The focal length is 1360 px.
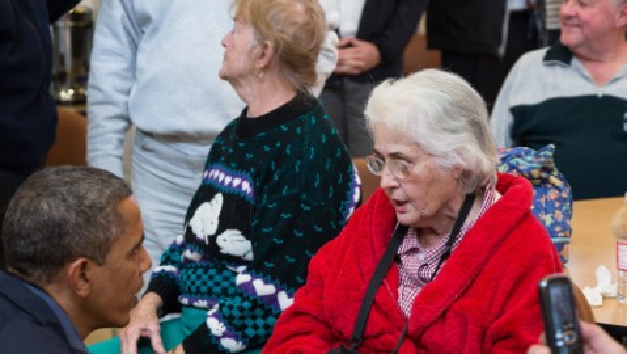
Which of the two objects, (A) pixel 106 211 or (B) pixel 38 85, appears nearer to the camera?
(A) pixel 106 211

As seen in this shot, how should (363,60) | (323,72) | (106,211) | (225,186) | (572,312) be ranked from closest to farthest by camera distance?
(572,312) < (106,211) < (225,186) < (323,72) < (363,60)

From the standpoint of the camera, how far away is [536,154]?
307 centimetres

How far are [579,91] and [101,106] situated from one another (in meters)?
1.41

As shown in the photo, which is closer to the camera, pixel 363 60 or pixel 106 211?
pixel 106 211

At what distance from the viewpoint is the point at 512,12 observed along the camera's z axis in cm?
629

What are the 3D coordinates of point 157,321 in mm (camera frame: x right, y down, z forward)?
(-337, 312, 2937)

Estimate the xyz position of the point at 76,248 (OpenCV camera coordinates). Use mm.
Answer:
(-375, 113, 2145)

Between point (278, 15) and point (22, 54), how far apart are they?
1.85 ft

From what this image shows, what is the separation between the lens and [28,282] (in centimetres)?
214

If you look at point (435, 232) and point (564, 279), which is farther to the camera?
point (435, 232)

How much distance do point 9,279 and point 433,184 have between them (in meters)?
0.78

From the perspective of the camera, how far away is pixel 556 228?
2973mm

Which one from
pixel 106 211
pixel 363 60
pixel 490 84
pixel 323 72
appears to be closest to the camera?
pixel 106 211

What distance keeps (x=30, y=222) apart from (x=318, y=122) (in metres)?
0.88

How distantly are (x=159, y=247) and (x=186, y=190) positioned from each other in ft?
0.52

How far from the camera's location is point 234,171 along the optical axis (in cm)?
285

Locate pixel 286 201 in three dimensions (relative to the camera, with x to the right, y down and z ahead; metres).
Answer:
(-0.06, 0.05, 2.77)

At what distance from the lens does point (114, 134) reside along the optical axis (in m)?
3.53

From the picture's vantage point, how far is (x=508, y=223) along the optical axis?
2.32 m

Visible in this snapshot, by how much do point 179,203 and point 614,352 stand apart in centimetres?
192

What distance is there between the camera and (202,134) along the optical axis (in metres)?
3.39

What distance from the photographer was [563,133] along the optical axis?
3.94 metres
